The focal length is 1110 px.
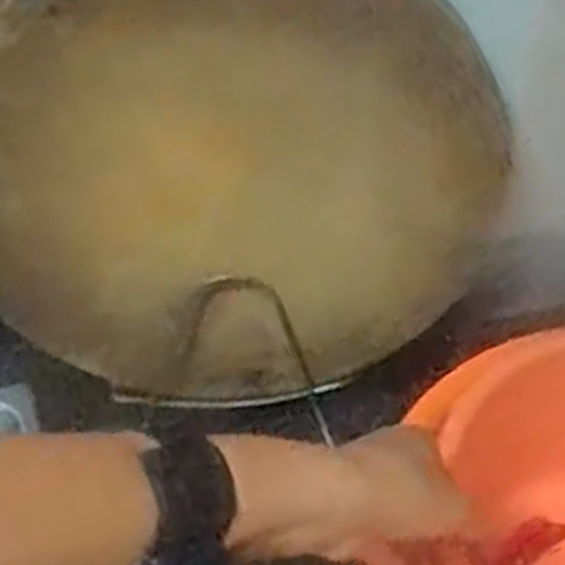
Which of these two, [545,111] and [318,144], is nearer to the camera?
[318,144]

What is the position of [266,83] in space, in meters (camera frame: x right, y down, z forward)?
(-0.010, -0.125, 0.688)

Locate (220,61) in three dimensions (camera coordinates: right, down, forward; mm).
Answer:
(-38, -136, 674)

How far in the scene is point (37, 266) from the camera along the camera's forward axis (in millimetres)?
751

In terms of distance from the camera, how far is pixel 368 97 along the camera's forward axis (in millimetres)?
695

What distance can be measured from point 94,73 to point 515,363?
318 mm

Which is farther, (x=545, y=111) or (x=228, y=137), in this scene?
(x=545, y=111)

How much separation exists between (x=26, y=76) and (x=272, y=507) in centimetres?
32.3

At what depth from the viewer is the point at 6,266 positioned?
0.751 meters

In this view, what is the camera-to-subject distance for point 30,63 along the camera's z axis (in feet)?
2.151

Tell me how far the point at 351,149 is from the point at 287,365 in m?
0.181

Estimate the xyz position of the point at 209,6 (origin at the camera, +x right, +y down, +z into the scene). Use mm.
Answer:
(-43, -163, 642)

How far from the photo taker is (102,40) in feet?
2.140

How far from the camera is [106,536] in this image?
1.382 feet

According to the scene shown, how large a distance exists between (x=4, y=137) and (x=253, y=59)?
0.165 metres

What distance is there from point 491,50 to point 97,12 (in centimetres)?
32.5

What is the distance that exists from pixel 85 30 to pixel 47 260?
0.175 m

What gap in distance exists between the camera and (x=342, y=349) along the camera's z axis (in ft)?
2.646

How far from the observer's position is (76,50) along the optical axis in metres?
0.654

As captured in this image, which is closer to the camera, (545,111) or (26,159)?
(26,159)

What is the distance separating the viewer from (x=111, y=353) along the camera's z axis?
31.21 inches
